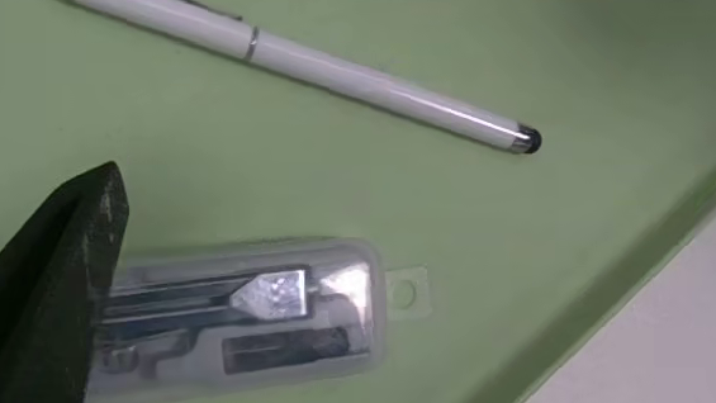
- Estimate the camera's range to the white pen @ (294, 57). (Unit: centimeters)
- Roughly 21.5 cm.
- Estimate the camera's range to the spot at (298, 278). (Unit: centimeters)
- Roughly 20.8 cm.
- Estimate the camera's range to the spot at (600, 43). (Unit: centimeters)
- Roughly 26.2 cm.
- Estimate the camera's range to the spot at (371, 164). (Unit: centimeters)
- Roughly 23.1 cm.
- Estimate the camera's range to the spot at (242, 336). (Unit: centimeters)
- Roughly 20.3 cm.
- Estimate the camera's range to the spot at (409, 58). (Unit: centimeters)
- Roughly 23.6 cm.
